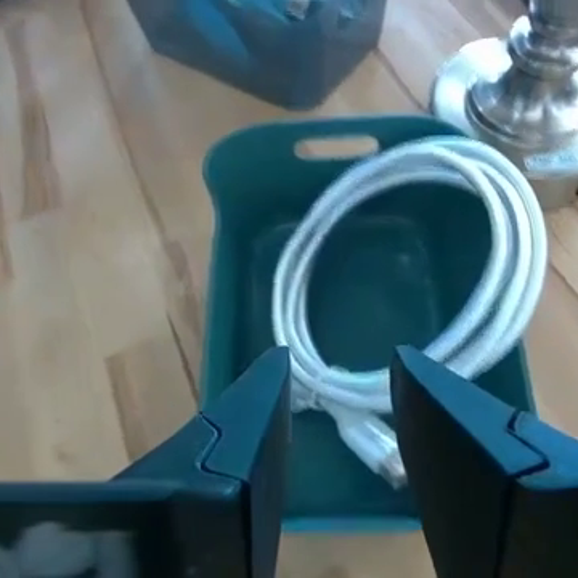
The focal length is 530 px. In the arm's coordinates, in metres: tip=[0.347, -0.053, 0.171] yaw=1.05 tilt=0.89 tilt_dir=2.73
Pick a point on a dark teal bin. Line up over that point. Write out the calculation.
Dark teal bin: pixel (220, 321)
Going straight down, the gripper lands at: (366, 499)
Error right in the picture ≈ -0.070 m
Error up in the picture ≈ 0.081 m
Picture right, in the arm's axes = (cos(yaw), sin(yaw)) = (cos(1.05), sin(1.05)) = (0.498, 0.867)
Picture up, in the arm's axes = (-sin(yaw), cos(yaw)) = (-0.867, 0.498)
Move = error right × picture right + error up × picture up = -0.070 × (0.498, 0.867) + 0.081 × (-0.867, 0.498) = (-0.105, -0.020) m
Goal = tip + move = (0.347, -0.053) + (-0.105, -0.020) = (0.242, -0.073) m
Distance to move = √((-0.105)² + (-0.020)²) = 0.107 m
Lined up already (within 0.02 m)? 0.107 ≥ 0.02, so no
